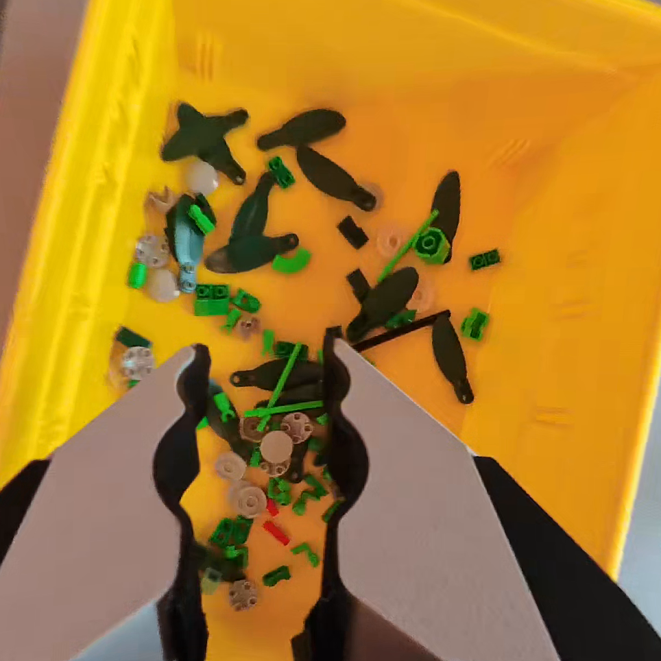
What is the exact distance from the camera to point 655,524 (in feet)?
1.062

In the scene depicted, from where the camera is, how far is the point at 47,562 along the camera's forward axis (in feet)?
0.223

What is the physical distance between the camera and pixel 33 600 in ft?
0.206

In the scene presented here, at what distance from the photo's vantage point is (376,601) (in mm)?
67

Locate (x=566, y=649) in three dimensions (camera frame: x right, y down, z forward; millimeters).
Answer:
(27, 38, 64)

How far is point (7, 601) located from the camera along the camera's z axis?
6.2 centimetres

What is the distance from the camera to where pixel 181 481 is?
0.100m

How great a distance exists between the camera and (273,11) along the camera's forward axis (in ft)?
0.791

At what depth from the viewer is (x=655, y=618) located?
319 millimetres

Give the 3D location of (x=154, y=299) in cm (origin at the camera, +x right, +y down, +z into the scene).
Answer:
(-8.7, -1.2, 26.0)

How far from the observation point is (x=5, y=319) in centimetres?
24.4
